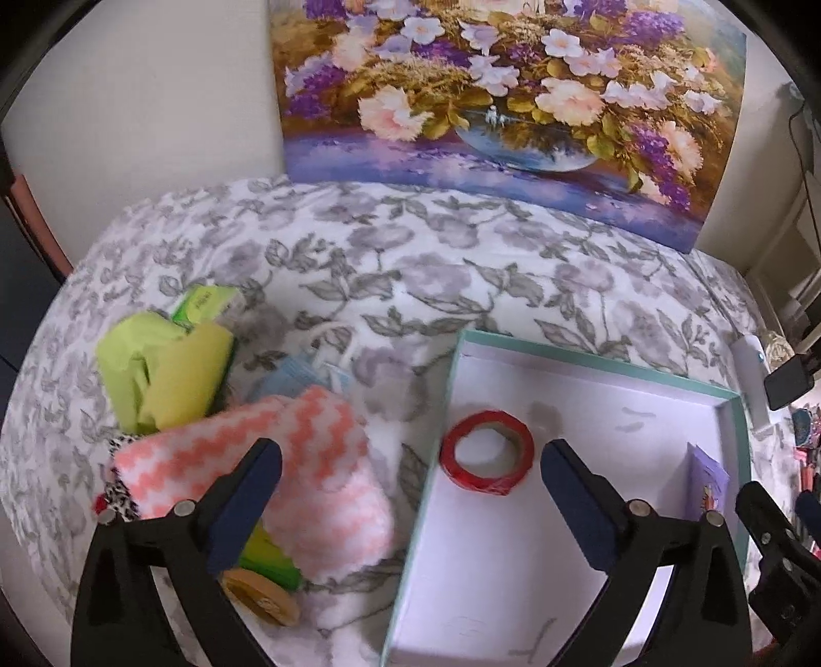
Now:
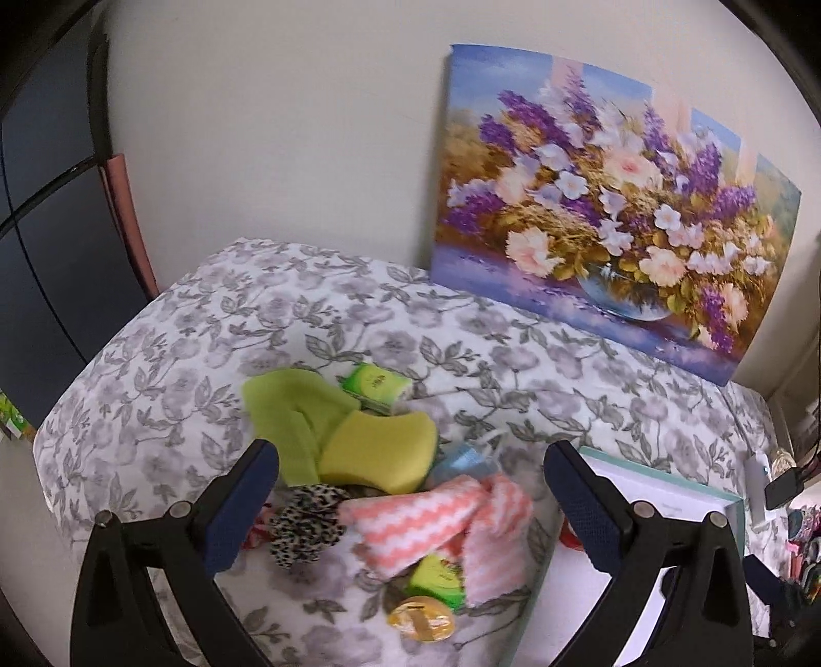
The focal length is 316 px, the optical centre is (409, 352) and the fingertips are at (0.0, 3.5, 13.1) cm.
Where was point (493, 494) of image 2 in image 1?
[277, 420]
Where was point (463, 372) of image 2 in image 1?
[310, 266]
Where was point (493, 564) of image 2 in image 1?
[328, 523]
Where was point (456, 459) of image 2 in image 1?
[275, 375]
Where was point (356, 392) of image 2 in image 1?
[183, 320]
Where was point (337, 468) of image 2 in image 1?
[147, 412]
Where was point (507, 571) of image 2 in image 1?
[359, 532]
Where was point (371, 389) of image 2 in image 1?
[195, 311]
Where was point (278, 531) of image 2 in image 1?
[108, 496]
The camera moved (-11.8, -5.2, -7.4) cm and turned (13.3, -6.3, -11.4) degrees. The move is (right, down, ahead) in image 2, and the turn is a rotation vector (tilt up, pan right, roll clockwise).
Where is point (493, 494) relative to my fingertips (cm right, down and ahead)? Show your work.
Same point in image 1: (277, 420)
Lens distortion: too large to triangulate
Depth ~ 20.8 cm
Right of the camera ~ 6.1 cm
Down from the camera ~ 10.4 cm
Offset = (right, down, depth) - fingertips = (6.1, 10.4, 20.8) - (0.0, 3.5, 13.1) = (6.1, 6.9, 7.7) cm
Would the fingertips close on that exact spot? no
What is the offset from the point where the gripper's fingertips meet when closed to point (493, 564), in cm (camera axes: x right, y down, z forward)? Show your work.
Same point in image 1: (328, 523)
Lens distortion: too large to triangulate
Depth ~ 20.2 cm
Right of the camera ~ 6.6 cm
Down from the camera ~ 16.8 cm
Offset = (right, down, depth) - fingertips = (6.6, 16.8, 20.2) - (0.0, 3.5, 13.1) = (6.6, 13.3, 7.1) cm
Would the fingertips close on that exact spot? no
